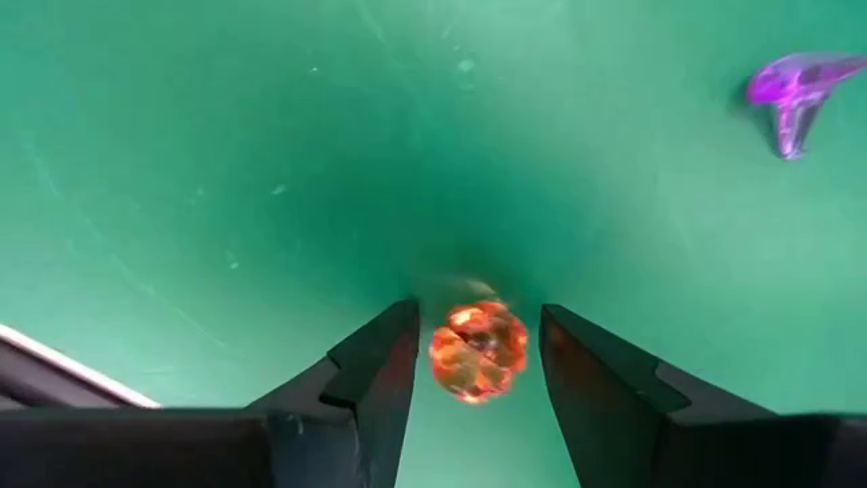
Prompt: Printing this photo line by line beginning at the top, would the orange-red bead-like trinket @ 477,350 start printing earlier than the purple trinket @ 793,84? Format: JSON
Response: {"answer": "no"}

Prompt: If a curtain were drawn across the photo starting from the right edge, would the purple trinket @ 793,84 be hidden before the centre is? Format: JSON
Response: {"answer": "yes"}

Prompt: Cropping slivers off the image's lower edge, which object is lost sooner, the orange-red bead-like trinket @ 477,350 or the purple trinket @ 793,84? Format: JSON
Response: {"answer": "the orange-red bead-like trinket"}

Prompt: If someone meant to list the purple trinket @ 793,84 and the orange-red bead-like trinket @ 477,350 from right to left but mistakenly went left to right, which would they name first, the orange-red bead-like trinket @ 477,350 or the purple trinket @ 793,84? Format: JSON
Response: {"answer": "the orange-red bead-like trinket"}

